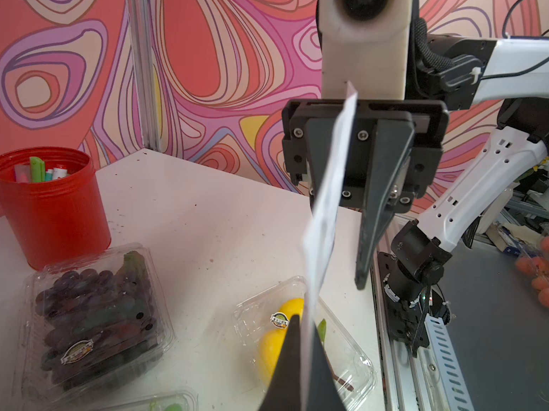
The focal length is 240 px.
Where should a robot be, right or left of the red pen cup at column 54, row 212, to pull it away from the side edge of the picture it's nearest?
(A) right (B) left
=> A
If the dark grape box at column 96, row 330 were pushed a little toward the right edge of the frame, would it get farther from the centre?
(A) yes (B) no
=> B
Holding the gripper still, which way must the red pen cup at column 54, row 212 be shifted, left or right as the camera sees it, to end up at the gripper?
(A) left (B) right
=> B
